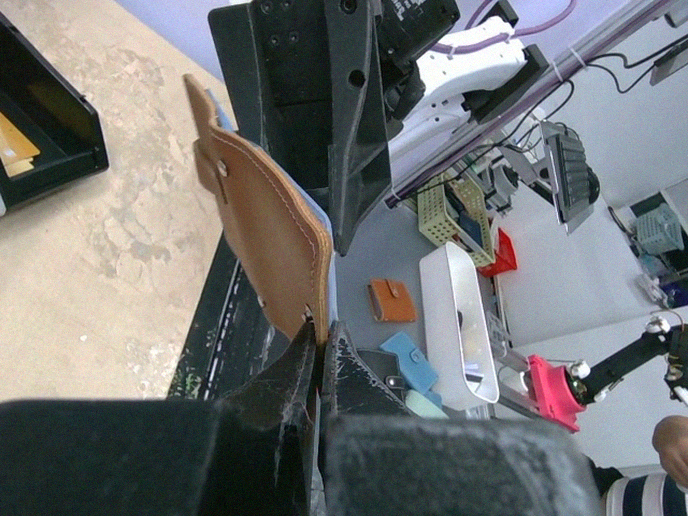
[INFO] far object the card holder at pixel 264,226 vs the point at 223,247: the point at 223,247
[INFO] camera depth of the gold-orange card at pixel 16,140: 443 mm
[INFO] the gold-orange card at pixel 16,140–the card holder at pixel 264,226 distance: 452 mm
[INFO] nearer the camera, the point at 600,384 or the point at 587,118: the point at 600,384
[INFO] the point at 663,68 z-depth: 599 mm
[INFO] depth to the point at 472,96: 519 mm
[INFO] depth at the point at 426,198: 1024 mm
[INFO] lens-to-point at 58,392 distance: 374 mm
